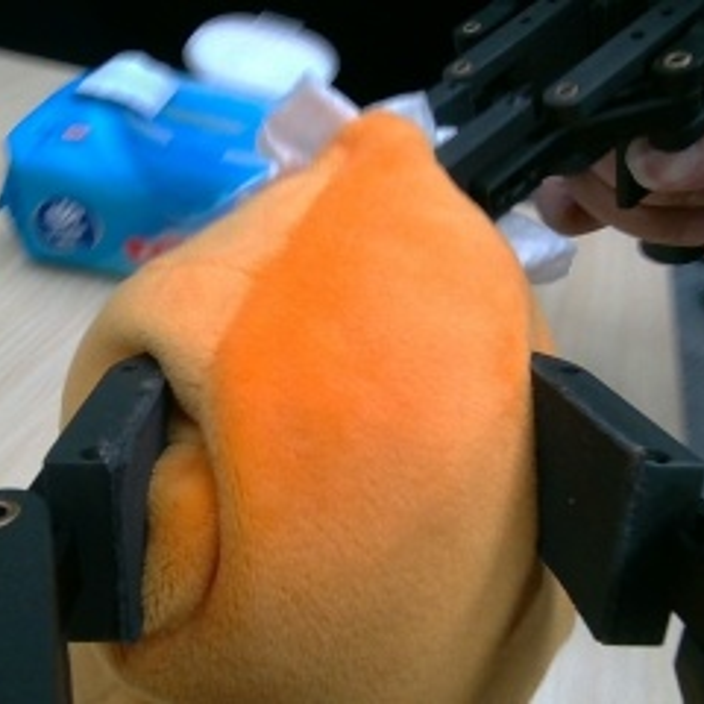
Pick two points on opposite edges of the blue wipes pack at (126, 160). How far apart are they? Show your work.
True size: about 13.6 cm
Edges: (17, 231), (234, 91)
Apparent size = sqrt((234 - 17)^2 + (231 - 91)^2) = 258 px
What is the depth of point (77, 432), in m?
0.07
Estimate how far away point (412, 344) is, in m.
0.09
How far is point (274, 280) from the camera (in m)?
0.09
